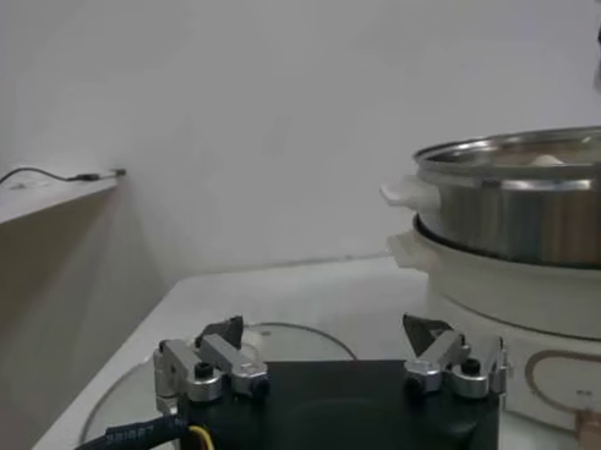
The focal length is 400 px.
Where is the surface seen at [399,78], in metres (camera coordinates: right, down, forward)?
(0.170, -0.250, 0.688)

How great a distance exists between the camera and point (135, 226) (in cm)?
77.9

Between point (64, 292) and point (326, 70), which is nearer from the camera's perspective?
point (326, 70)

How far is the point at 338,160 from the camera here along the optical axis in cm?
73.0

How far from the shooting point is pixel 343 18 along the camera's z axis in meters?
0.669

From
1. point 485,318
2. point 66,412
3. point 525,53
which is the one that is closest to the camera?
point 485,318

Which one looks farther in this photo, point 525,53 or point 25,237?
point 25,237

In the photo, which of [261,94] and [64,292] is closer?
[261,94]

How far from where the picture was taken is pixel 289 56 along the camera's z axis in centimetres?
68.8

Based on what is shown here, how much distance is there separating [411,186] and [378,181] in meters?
0.373

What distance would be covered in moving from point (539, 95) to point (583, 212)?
20.62 inches

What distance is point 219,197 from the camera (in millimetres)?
757

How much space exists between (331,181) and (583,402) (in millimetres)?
522

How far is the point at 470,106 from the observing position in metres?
0.693

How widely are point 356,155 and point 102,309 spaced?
60.3 centimetres

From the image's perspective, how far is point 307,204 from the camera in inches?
29.66

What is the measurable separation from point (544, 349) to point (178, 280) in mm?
668

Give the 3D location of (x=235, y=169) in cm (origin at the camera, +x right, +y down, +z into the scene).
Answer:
(-12.0, -10.2, 74.2)

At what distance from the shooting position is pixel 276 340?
1.678 feet

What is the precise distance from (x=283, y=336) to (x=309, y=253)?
277 mm

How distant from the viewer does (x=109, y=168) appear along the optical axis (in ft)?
2.471

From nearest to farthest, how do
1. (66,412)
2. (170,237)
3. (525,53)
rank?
(66,412) < (525,53) < (170,237)

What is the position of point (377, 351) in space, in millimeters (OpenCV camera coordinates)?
(91, 149, 472)
